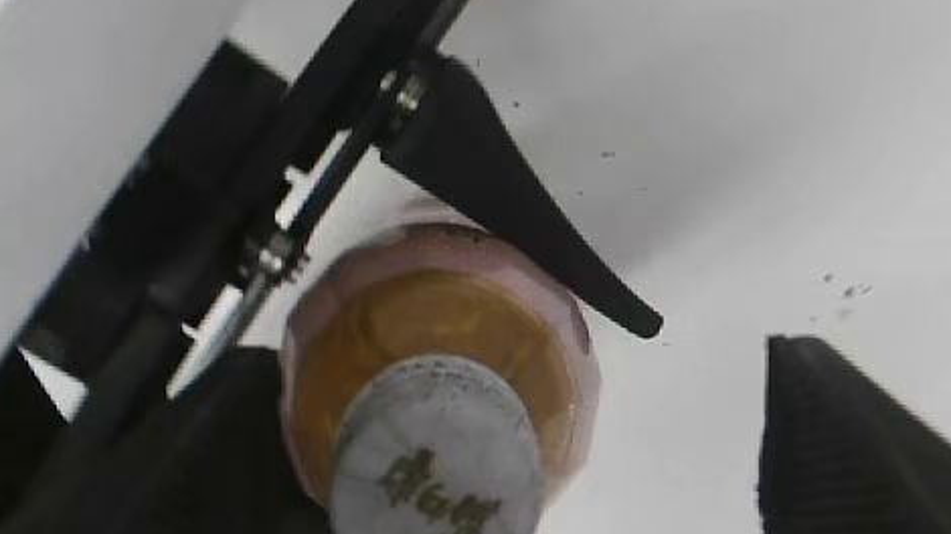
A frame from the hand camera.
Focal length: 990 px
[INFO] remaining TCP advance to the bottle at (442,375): 0.02 metres.
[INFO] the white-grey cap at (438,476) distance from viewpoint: 0.13 metres.
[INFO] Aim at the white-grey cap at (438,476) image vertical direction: Down.
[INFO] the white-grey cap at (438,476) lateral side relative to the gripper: Left.
